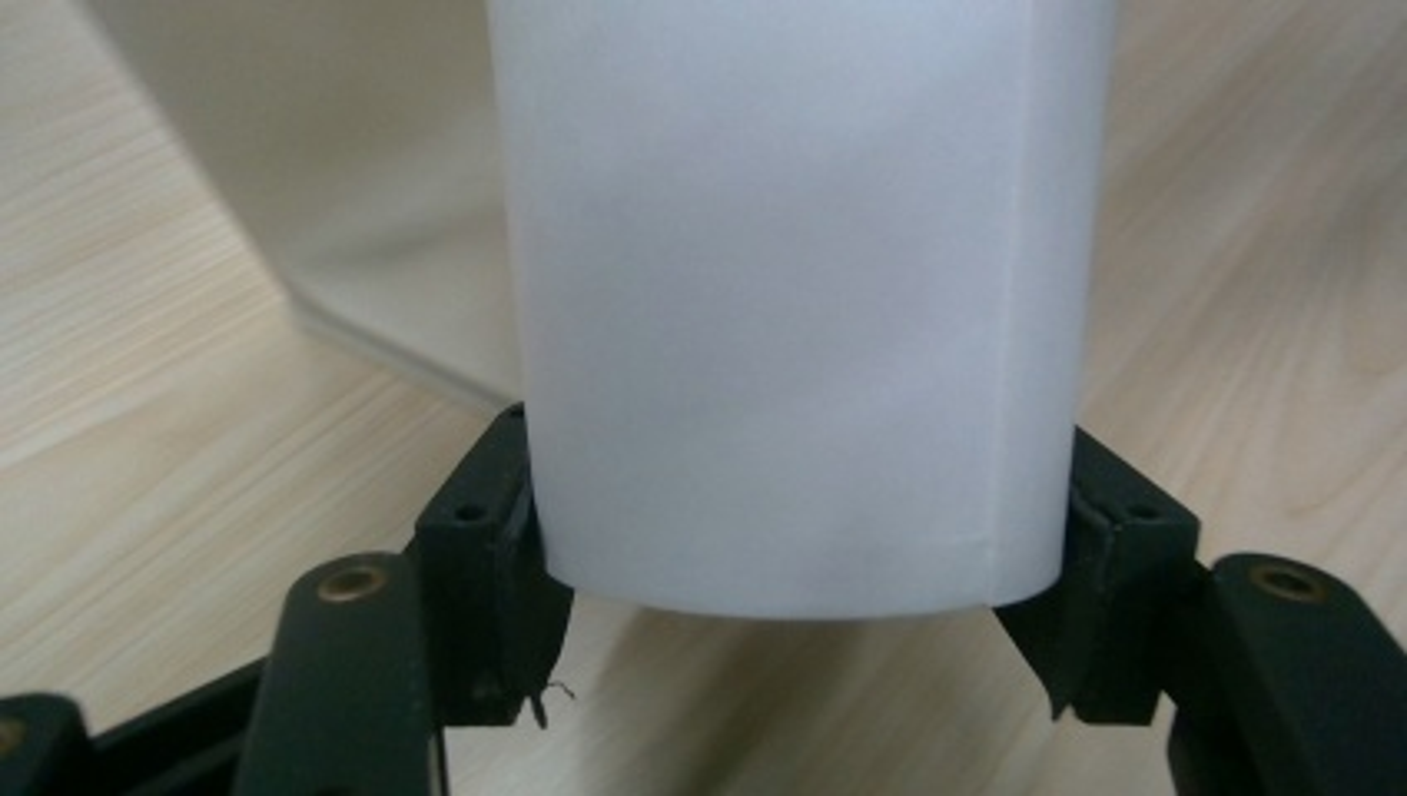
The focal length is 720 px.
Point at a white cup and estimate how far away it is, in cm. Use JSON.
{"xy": [804, 170], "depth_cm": 5.4}
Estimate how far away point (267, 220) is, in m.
0.158
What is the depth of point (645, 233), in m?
0.058
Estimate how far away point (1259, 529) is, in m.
0.131
